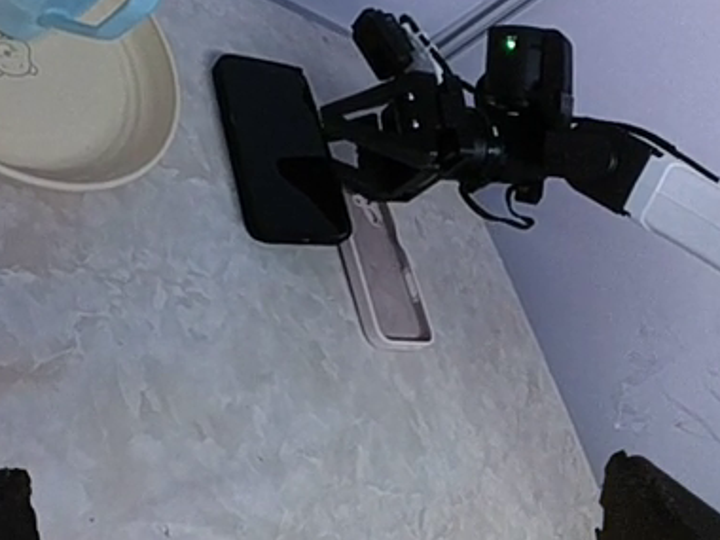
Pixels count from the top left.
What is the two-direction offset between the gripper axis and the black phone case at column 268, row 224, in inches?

1.0 in left; 4.7 in down

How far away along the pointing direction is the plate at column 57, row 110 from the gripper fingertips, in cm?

24.9 cm

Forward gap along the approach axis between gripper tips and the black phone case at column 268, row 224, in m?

0.296 m

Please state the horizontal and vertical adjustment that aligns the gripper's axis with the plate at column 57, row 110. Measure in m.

0.131 m left; 0.027 m down

